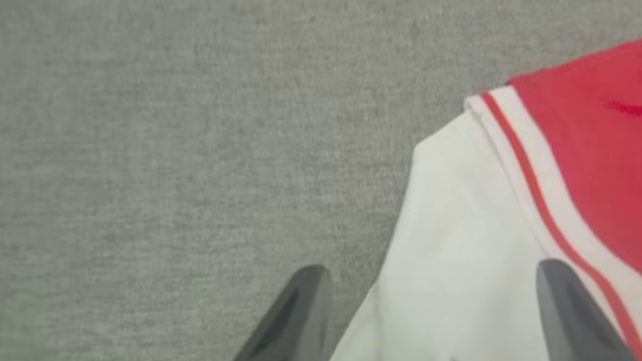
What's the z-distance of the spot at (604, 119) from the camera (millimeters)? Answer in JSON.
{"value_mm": 163}
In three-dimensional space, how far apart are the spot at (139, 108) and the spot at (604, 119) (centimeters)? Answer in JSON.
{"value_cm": 14.8}
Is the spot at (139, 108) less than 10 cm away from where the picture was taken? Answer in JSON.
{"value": false}
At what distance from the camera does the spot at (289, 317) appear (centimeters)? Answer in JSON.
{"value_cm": 8.9}
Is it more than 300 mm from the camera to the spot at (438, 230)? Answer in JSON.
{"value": false}
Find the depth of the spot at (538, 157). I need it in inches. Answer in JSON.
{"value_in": 6.2}
